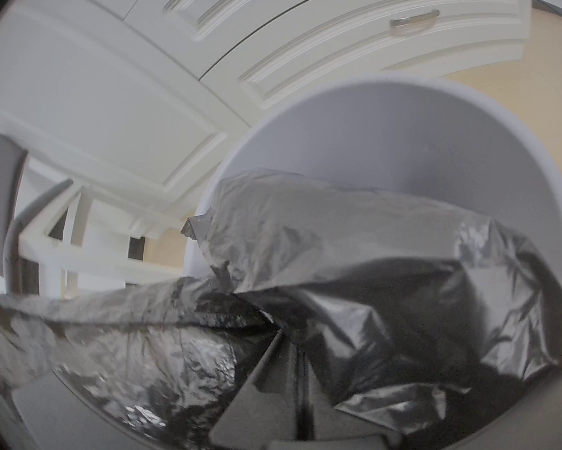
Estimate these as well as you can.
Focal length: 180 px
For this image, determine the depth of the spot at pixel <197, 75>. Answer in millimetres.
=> 259 mm
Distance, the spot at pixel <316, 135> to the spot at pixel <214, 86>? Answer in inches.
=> 11.4 in
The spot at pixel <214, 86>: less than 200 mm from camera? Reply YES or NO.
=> NO
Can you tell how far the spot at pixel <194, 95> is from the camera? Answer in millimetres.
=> 294 mm
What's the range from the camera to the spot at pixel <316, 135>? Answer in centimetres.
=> 13.1 cm
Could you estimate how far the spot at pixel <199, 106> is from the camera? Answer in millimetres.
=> 317 mm
